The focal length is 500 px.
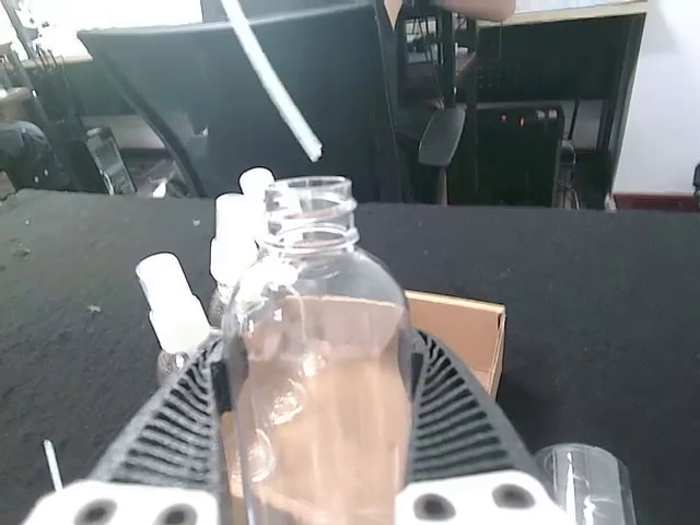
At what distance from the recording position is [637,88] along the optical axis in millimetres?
1441

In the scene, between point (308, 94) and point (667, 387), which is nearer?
point (667, 387)

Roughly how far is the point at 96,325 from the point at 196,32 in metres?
0.506

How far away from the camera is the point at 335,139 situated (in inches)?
31.66

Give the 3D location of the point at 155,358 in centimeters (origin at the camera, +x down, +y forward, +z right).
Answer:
(7.2, 35.8, -13.4)

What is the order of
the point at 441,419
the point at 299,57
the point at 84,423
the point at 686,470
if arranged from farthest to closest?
the point at 299,57
the point at 84,423
the point at 686,470
the point at 441,419

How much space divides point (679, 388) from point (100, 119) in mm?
2173

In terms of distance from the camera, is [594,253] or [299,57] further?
[299,57]

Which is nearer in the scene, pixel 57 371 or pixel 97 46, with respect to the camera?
pixel 57 371

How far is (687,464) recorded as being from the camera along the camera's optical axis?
23.9 cm

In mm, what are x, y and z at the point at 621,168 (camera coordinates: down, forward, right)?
(-282, 1575, 881)

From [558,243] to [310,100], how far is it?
494 millimetres

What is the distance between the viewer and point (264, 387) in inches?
4.40

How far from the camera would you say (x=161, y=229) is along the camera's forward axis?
49.9cm

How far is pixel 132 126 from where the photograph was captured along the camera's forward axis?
2.059 meters

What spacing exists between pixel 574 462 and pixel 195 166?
31.78 inches

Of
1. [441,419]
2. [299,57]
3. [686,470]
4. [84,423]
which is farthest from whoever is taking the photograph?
[299,57]

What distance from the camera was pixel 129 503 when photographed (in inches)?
2.93

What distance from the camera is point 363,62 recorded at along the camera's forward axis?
0.726 m

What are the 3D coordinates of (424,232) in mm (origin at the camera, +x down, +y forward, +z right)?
(-22, 427, 71)

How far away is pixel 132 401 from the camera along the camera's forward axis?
1.074 ft

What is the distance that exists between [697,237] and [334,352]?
0.368 m

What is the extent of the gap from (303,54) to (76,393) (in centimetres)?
55.8
